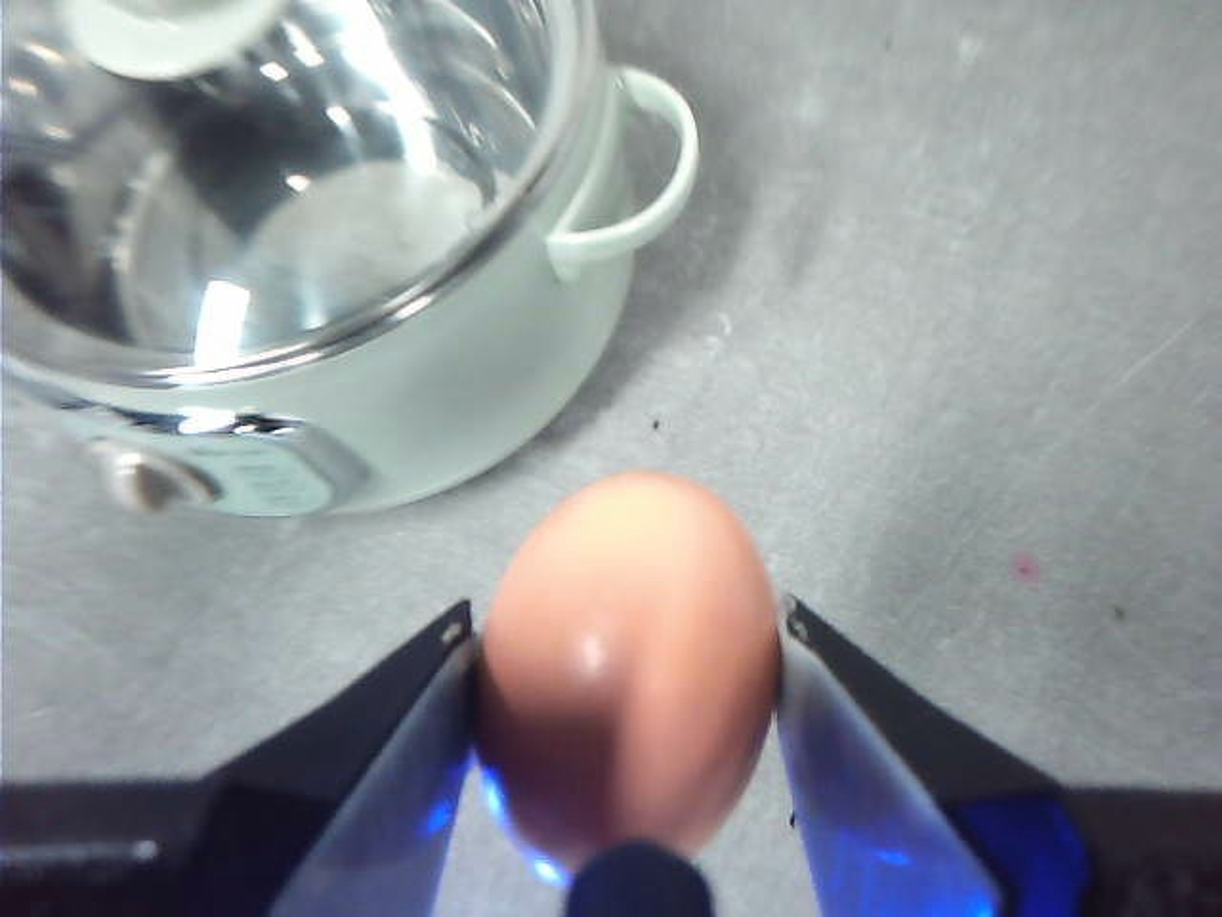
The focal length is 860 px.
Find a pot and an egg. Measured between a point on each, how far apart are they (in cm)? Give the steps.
Pot: pixel (325, 237), depth ≈ 39.4 cm
Egg: pixel (631, 660), depth ≈ 10.2 cm
Gap across the image ≈ 18.5 cm
Depth gap = 39.4 − 10.2 = 29.2 cm
Distance = √(gap across the image² + depth gap²) = √(18.5² + 29.2²) = 34.6 cm
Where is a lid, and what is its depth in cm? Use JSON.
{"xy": [249, 182], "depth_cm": 40.0}
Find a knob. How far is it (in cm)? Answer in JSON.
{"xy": [146, 482], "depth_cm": 28.2}
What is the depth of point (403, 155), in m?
0.40
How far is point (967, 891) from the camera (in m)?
0.07
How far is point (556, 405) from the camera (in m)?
0.35
